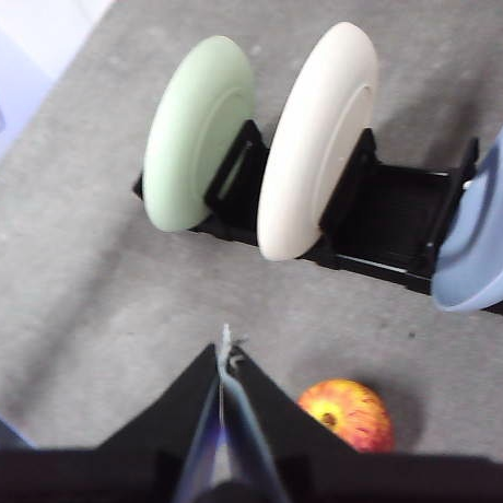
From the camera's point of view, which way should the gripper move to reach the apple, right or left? Right
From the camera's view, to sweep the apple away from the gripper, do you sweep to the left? No
